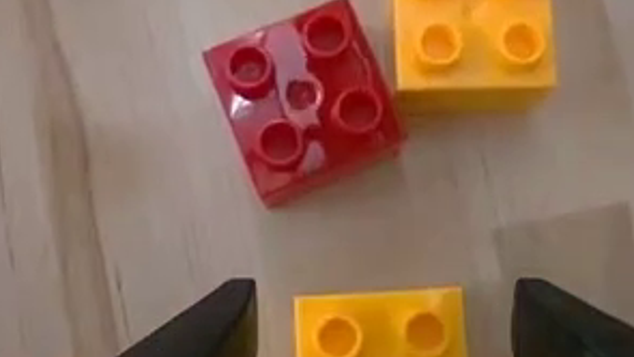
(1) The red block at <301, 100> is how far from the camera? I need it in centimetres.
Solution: Looks like 13.6 centimetres.
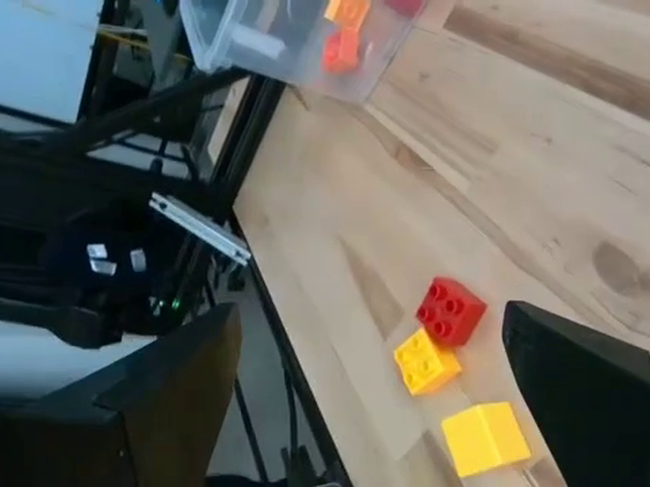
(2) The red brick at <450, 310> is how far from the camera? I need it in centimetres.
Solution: Looks like 27.0 centimetres.
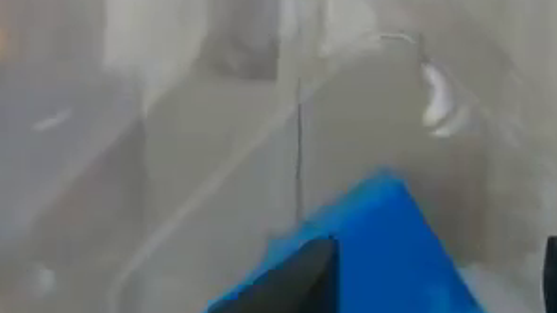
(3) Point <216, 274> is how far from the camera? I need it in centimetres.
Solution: Looks like 16.5 centimetres.
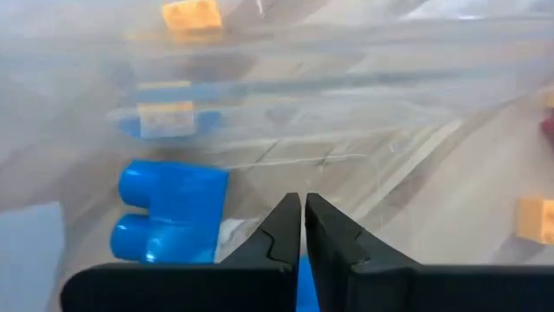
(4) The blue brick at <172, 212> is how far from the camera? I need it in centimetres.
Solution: Looks like 15.3 centimetres.
